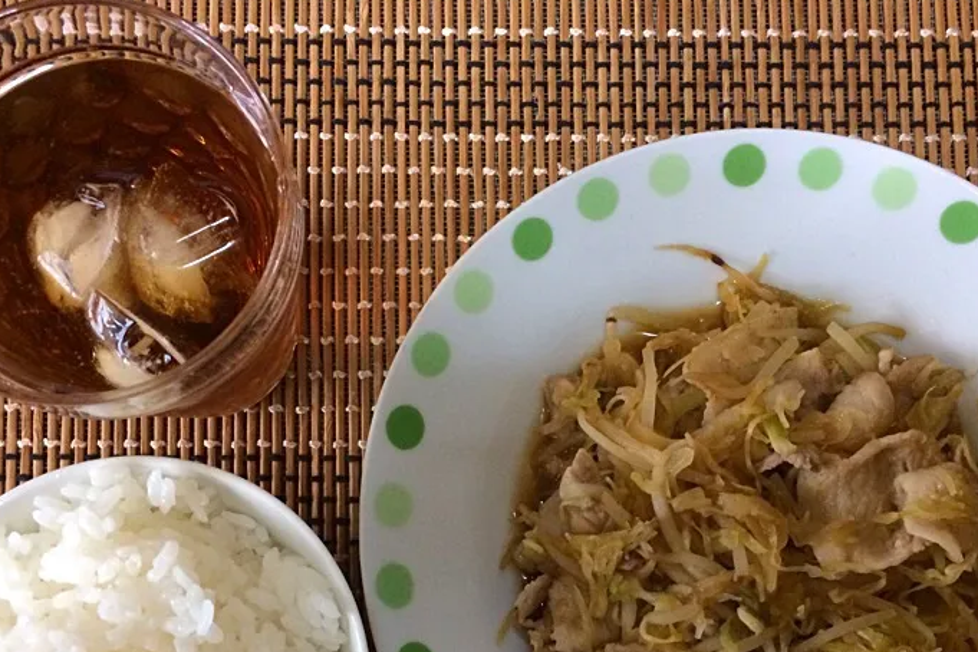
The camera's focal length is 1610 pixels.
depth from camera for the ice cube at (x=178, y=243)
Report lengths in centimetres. 38.1 cm
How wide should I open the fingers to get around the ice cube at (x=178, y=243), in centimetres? 2.7 cm
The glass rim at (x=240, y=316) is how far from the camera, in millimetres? 355 mm
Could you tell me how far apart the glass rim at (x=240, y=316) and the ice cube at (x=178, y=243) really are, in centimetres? 3.8 cm
